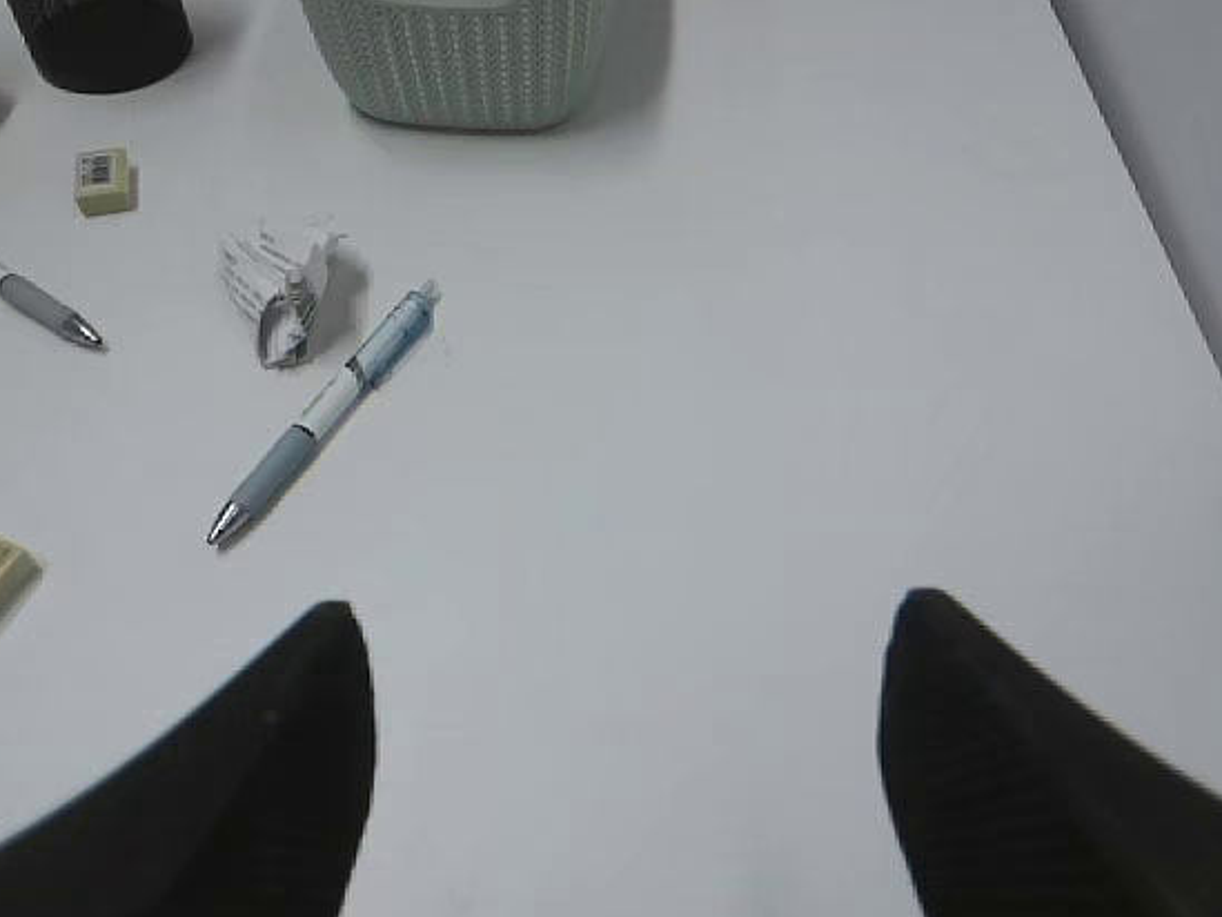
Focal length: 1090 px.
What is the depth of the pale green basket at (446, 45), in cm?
50.1
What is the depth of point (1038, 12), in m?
0.61
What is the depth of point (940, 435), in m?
0.43
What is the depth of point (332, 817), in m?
0.10
